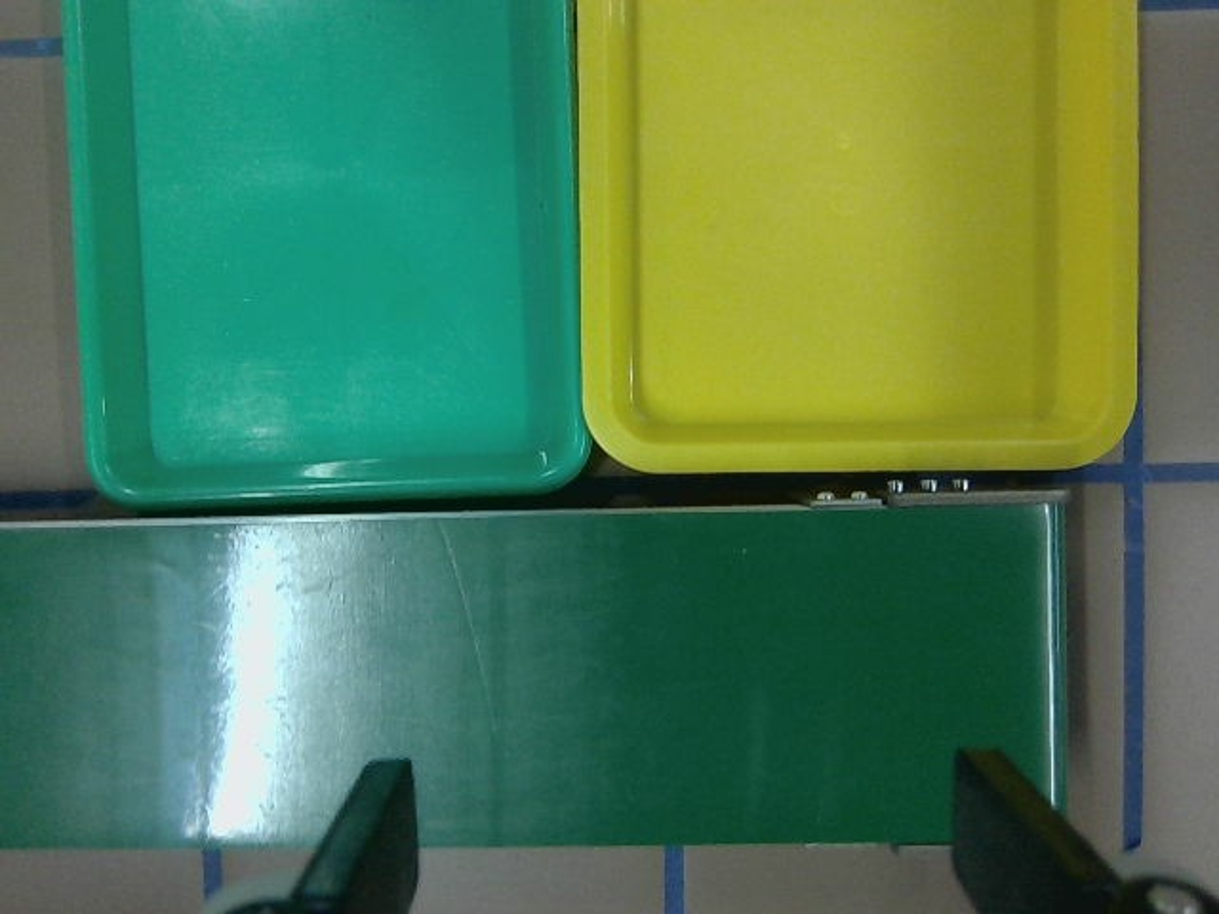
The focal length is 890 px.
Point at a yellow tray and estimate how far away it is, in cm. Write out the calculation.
Position in the image: (861, 208)
Endpoints: (583, 236), (1136, 236)
Size in pixels = 1136 - 583 = 553 px
True size: about 26.3 cm
Depth = focal length * true size / size in pixels = 890 * 26.3 / 553 = 42.3 cm
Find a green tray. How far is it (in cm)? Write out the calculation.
Position in the image: (324, 191)
Endpoints: (79, 255), (574, 235)
Size in pixels = sqrt((574 - 79)^2 + (255 - 235)^2) = 495 px
True size: about 24.6 cm
Depth = focal length * true size / size in pixels = 890 * 24.6 / 495 = 44.2 cm
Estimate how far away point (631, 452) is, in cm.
42.8
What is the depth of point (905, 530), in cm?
38.7
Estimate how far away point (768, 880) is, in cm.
46.5
